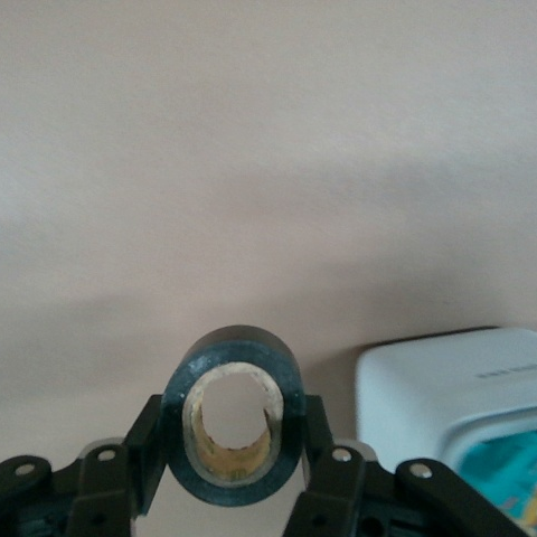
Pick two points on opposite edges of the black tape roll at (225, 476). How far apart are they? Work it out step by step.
Real size ~ 4.6 cm
Edge pixels: (161, 415), (303, 415)
Size in pixels = 303 - 161 = 142 px
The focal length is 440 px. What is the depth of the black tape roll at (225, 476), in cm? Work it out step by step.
Distance from the camera = focal length * real size / size in pixels = 440 * 4.6 / 142 = 14.3 cm
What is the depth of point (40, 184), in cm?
26.0
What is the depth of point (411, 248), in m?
0.307
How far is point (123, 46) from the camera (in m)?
0.253
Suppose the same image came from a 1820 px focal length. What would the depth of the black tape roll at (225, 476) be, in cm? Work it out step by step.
Distance from the camera = focal length * real size / size in pixels = 1820 * 4.6 / 142 = 59.0 cm
